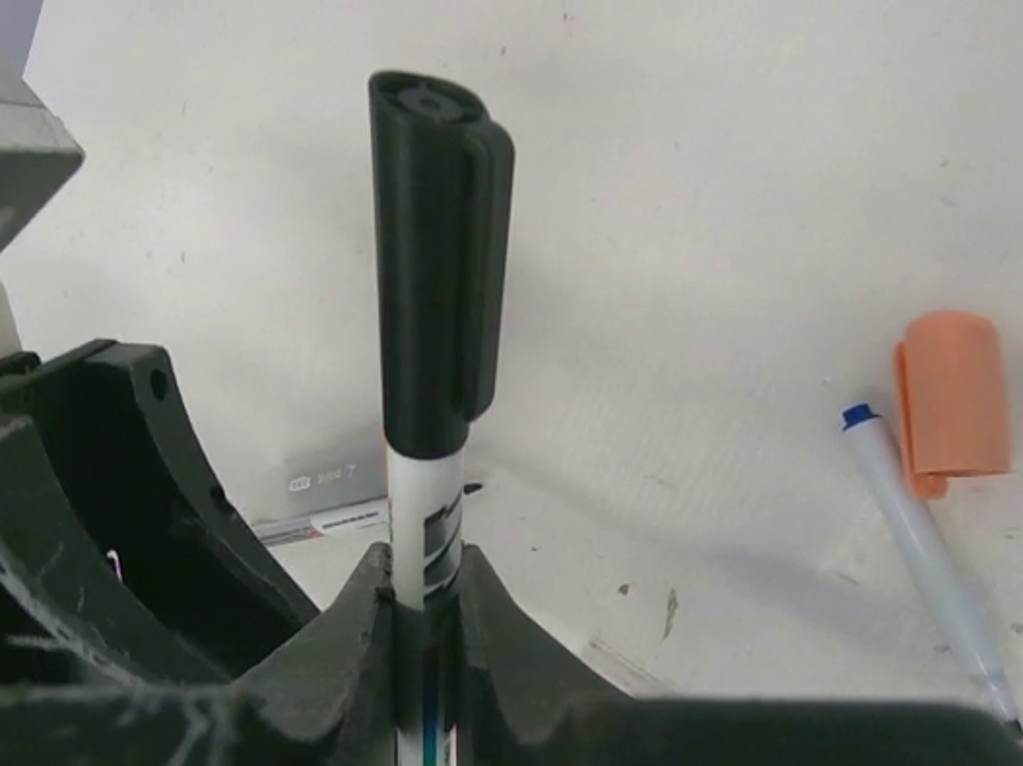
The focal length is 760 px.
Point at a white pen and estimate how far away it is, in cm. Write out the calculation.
Position in the image: (952, 606)
Opposite edges: (849, 407), (1021, 736)
Size in pixels = √((1021 − 849)² + (736 − 407)²) = 371 px
Real size ≈ 8.7 cm
Distance = focal length × real size / size in pixels = 760 × 8.7 / 371 = 17.8 cm
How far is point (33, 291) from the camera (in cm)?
52.3
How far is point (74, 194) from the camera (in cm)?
49.9
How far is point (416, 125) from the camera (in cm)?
7.8
